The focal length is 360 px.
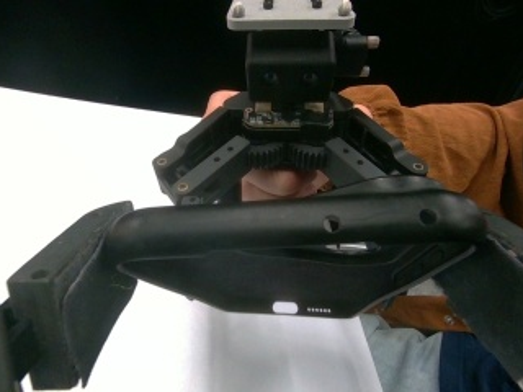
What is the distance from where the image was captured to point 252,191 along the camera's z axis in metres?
0.211

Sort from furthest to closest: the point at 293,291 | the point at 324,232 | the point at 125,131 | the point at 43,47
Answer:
the point at 43,47
the point at 125,131
the point at 293,291
the point at 324,232

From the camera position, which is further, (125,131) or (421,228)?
(125,131)

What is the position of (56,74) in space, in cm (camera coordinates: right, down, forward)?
(-55.9, -33.2, 93.9)

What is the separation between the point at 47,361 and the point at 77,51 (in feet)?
3.365

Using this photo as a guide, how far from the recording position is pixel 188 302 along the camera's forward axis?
0.815 ft

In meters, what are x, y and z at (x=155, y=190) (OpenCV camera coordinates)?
(-0.107, -0.006, 0.356)

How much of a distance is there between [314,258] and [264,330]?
0.164m

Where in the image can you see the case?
(294, 246)

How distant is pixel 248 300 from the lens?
104 millimetres

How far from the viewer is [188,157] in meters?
0.178

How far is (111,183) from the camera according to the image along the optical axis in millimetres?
349

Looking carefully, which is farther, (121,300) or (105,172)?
(105,172)

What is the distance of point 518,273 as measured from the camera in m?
0.073

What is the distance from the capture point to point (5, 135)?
382mm

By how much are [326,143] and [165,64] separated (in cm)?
83.6

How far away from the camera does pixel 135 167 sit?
1.260ft

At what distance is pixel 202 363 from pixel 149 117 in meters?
0.378
